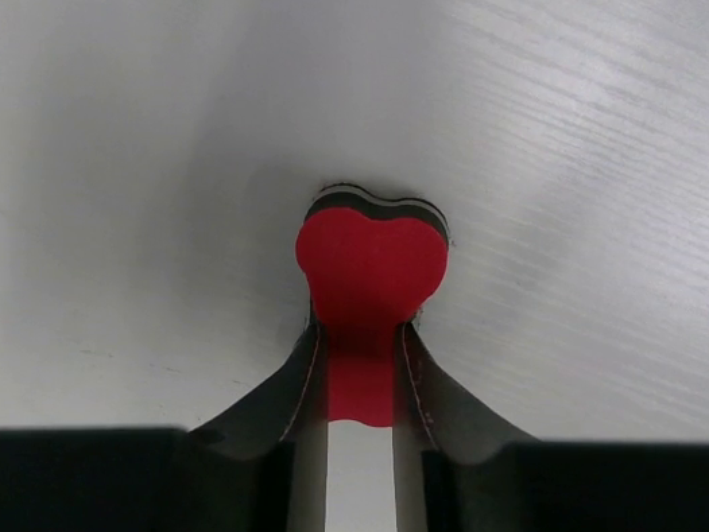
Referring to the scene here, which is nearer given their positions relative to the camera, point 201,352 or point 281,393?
point 281,393

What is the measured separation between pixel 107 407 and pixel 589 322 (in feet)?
0.553

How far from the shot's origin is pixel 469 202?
0.145m

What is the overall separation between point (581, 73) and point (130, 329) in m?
0.153

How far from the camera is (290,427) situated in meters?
0.078

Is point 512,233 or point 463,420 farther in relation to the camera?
point 512,233

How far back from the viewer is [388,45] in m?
0.129

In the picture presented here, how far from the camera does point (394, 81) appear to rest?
13.3 cm

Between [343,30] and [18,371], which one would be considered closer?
[343,30]

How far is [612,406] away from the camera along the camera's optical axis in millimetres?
177

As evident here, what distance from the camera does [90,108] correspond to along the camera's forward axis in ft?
0.464

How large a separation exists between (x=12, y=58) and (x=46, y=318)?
8.1cm

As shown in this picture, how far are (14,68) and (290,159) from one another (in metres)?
0.075

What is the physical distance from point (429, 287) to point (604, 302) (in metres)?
0.060

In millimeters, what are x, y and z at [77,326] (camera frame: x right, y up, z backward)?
(-91, -20, -174)

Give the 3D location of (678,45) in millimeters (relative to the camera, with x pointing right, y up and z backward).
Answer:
(78, 53, -124)

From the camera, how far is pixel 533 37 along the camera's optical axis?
126mm

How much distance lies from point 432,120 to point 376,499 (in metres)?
0.148

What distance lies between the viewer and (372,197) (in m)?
0.142

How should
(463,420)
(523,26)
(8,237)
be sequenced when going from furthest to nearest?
1. (8,237)
2. (523,26)
3. (463,420)

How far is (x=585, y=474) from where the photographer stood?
0.032m

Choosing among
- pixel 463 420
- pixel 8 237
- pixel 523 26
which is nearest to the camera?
pixel 463 420

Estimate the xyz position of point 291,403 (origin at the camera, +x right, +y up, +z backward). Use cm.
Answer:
(-1.1, -2.4, -9.0)
